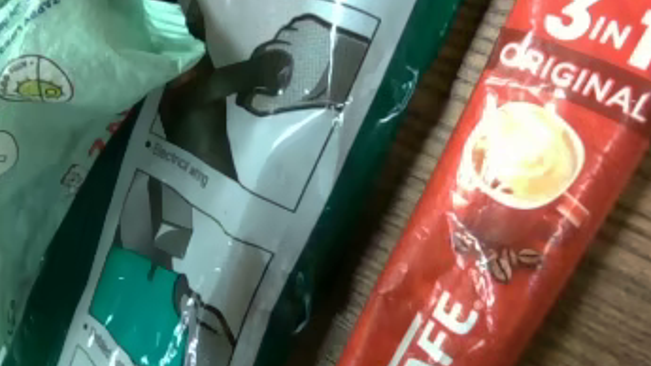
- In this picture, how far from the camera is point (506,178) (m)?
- I'd estimate 0.101 metres.
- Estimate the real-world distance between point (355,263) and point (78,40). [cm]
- It's about 6.7 centimetres.
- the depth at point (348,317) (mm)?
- Somewhere near 125 millimetres.
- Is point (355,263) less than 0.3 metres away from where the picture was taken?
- Yes.
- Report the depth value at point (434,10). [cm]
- That's 11.2 centimetres.
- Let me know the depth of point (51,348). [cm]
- 15.3 centimetres from the camera.
